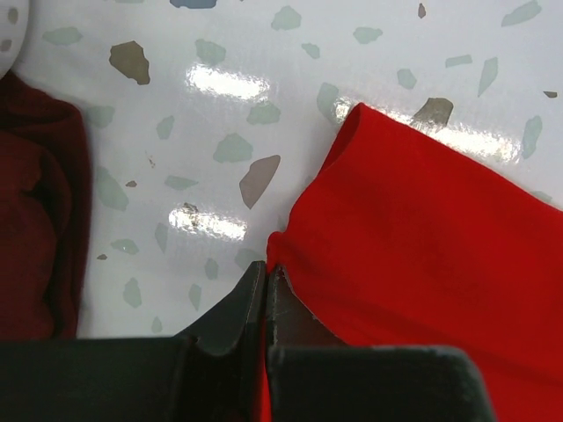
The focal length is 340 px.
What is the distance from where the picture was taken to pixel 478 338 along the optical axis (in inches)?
6.53

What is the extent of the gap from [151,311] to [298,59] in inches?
5.59

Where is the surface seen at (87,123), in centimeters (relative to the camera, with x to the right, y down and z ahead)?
(-9.0, -4.1, 15.3)

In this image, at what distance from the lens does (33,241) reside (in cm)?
14.3

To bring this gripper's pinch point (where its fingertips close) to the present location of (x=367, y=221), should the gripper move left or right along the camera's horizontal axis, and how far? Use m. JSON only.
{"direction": "right", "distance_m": 0.044}

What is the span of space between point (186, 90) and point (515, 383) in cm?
21.4

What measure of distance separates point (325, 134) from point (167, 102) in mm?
71

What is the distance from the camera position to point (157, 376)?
0.103 ft

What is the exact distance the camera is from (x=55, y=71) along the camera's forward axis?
0.484ft

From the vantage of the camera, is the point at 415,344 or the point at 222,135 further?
the point at 222,135

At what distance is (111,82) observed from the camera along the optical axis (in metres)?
0.148

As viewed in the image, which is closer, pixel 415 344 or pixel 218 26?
pixel 415 344

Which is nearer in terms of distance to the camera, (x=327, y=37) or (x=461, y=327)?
(x=327, y=37)

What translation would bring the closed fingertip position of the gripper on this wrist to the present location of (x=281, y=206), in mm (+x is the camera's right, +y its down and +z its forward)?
(6, -28, 11)

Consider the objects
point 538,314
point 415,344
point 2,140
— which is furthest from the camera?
point 538,314

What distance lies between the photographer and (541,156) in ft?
0.487

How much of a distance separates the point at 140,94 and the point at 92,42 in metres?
0.028

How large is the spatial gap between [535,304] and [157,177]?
0.609 feet

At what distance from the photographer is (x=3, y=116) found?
5.56 inches

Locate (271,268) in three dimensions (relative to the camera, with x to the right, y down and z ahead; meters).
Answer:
(-0.006, 0.022, 0.136)

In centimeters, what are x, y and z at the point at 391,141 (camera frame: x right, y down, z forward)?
(4.4, -3.0, 14.3)

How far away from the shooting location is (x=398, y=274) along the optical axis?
158 millimetres

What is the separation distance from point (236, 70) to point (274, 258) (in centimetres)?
8.5

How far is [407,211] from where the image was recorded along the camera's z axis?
5.88 inches

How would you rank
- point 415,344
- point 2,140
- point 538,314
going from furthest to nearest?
point 538,314, point 2,140, point 415,344

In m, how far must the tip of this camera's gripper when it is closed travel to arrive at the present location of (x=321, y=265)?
0.026

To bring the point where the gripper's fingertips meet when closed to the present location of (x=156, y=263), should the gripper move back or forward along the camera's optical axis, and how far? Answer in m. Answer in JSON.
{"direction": "forward", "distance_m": 0.021}
